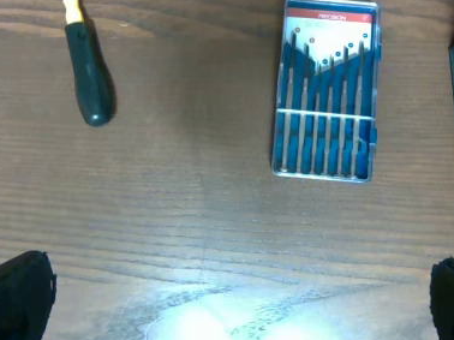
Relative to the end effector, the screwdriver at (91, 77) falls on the left.
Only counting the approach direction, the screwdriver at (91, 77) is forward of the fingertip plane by 19.4 centimeters.
